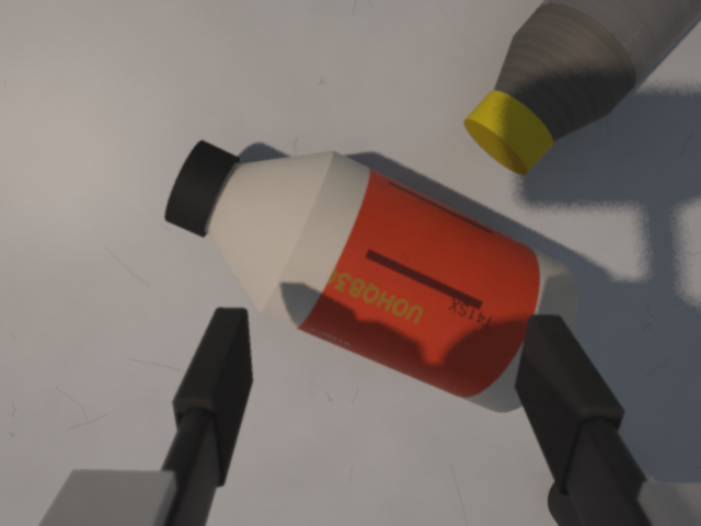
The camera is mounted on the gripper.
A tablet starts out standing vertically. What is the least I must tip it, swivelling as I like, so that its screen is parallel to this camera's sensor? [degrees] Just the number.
77
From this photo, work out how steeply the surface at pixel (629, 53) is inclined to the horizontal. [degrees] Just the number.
17
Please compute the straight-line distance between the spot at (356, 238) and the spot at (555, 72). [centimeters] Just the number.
8.6
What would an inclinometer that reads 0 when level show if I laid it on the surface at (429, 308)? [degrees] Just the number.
2
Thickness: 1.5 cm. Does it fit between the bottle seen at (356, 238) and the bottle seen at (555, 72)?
Yes.
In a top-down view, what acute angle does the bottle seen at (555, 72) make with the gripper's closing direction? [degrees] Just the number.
50
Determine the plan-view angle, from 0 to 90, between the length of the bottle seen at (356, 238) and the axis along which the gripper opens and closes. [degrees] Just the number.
24
